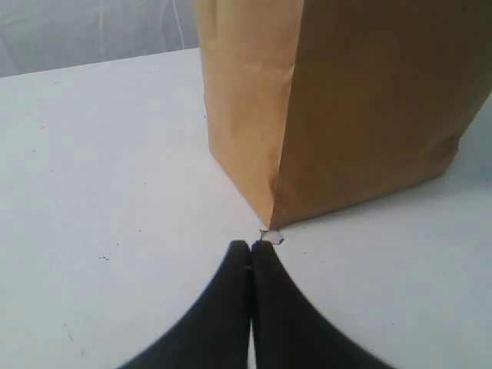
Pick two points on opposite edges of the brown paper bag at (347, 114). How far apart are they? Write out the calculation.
Real size ≈ 23.7 cm
Edges: (207, 114), (475, 114)
Size in pixels = 475 − 207 = 268 px
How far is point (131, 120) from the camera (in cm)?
50.4
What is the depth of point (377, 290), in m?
0.274
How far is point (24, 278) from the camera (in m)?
0.300
